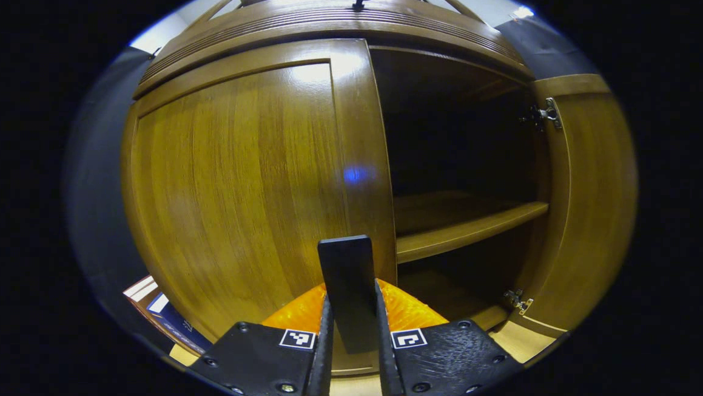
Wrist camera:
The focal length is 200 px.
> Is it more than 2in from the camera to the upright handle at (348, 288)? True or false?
true
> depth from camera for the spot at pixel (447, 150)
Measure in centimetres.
43.2cm
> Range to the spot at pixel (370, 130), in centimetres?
12.5cm
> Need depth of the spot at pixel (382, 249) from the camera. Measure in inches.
5.4in
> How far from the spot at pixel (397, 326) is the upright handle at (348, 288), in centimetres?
4.4cm
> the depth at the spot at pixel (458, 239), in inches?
6.1in
